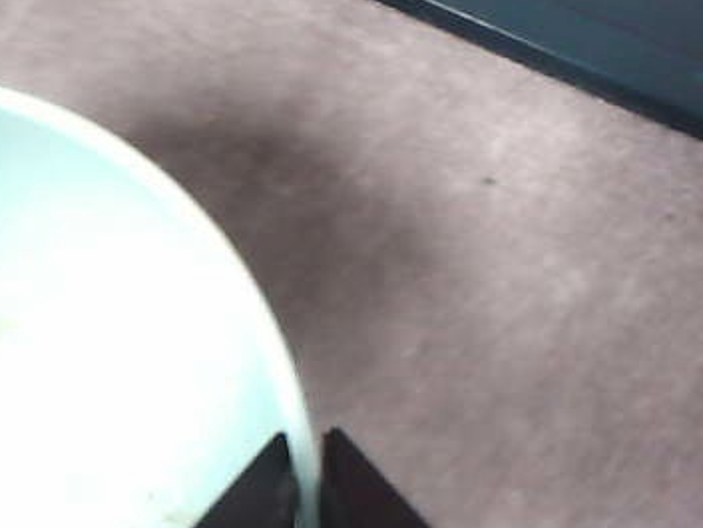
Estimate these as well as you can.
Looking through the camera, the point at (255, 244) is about 18.1 cm away.
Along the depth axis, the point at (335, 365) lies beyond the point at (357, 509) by 7.7 cm.
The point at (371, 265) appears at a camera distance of 17.8 cm.
